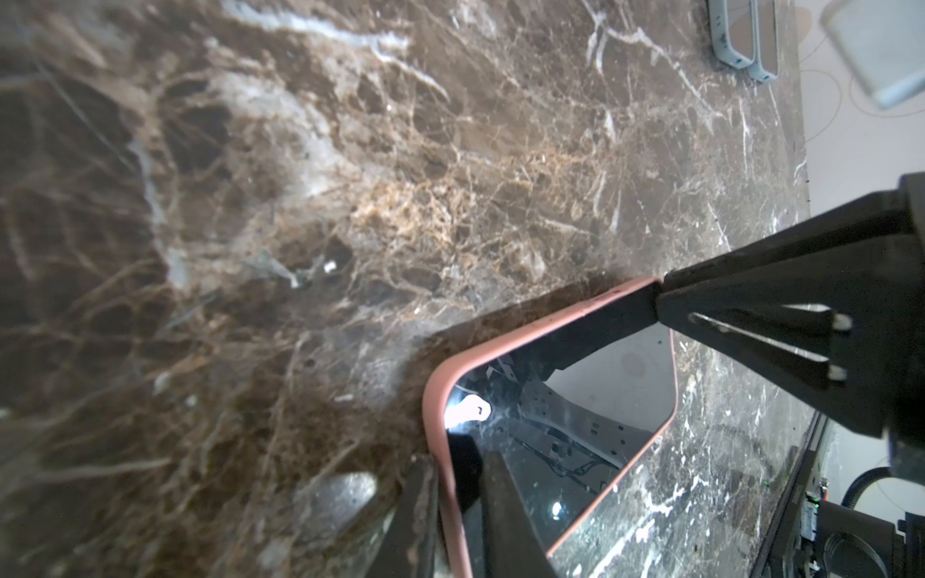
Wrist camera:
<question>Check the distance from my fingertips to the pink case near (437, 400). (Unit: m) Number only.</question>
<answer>0.022</answer>
